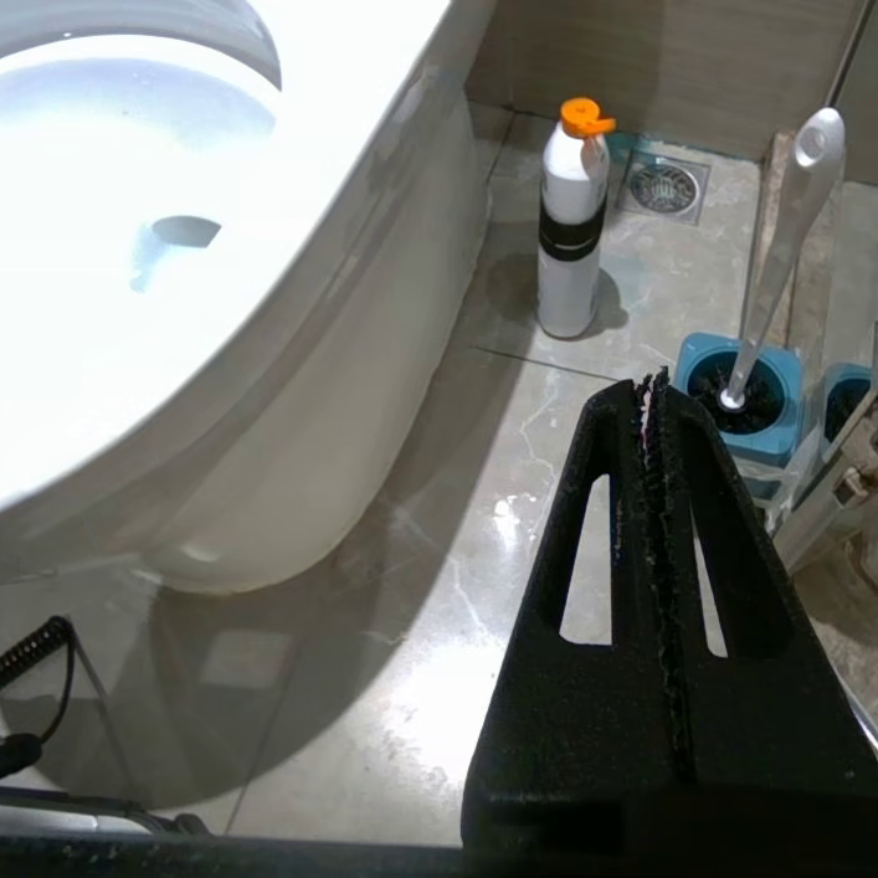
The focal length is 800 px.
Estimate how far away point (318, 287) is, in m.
0.440
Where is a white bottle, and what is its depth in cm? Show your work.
Pixel: (578, 150)
Edge pixels: (540, 214), (602, 221)
Apparent size = √((602 − 540)² + (221 − 214)²) = 62 px
Physical size ≈ 5.5 cm
Distance = focal length × physical size ÷ apparent size = 800 × 5.5 ÷ 62 = 71.0 cm
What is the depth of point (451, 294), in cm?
82.5
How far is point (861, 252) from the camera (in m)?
0.870
